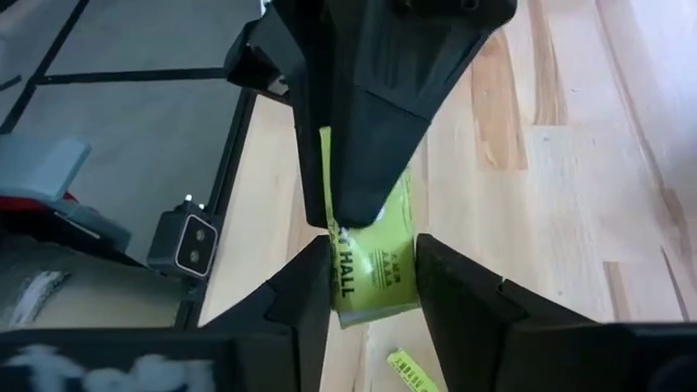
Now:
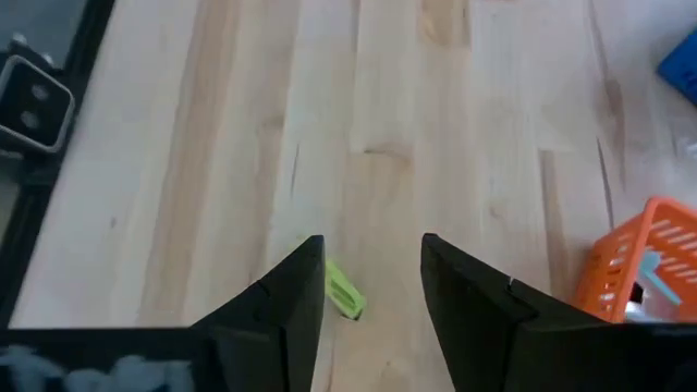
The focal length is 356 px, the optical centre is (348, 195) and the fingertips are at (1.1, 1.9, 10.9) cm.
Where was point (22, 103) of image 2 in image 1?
[190, 246]
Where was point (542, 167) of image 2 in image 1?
[609, 278]
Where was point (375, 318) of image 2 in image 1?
out of view
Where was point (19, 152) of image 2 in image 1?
[180, 277]
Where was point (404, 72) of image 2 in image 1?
[470, 195]
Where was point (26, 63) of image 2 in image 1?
[194, 217]
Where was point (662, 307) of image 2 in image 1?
out of view
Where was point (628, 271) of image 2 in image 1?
out of view
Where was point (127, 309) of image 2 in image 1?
out of view
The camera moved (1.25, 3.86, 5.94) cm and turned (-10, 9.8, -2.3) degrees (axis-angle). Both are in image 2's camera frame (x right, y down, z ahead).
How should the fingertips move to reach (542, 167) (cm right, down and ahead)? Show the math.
In image 1: (609, 278)
Lens distortion: small
Corrected for the turn = (609, 278) rotated by (10, -9.8, 2.3) degrees = (518, 217)
Shift in y = 217 - 167 = 50 px
Pixels from centre = 217 - 195 = 22 px
Depth = (focal length * move down - pixels from centre * move ahead) / shift = (356 * 3.86 - 22 * 5.94) / 50 = (1374.16 - 130.68) / 50 = 1243.48 / 50 = 24.9 cm
Right of the camera ≈ 13.8 cm
Down from the camera ≈ -2.0 cm
Offset = (right, down, depth) - fingertips = (13.8, -2.0, 24.9) - (1.1, 1.9, 10.9) = (12.7, -3.9, 14.0) cm
Between the fingers? no
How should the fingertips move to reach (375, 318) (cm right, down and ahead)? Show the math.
In image 1: out of view, so can't triangulate
Depth ≈ 21.1 cm
Right of the camera = (x - centre x) * depth / focal length = (375 - 348) * 21.1 / 356 = 1.6 cm
Down from the camera = (y - centre y) * depth / focal length = (318 - 195) * 21.1 / 356 = 7.3 cm
Offset = (right, down, depth) - fingertips = (1.6, 7.3, 21.1) - (1.1, 1.9, 10.9) = (0.5, 5.4, 10.2) cm
Between the fingers? no
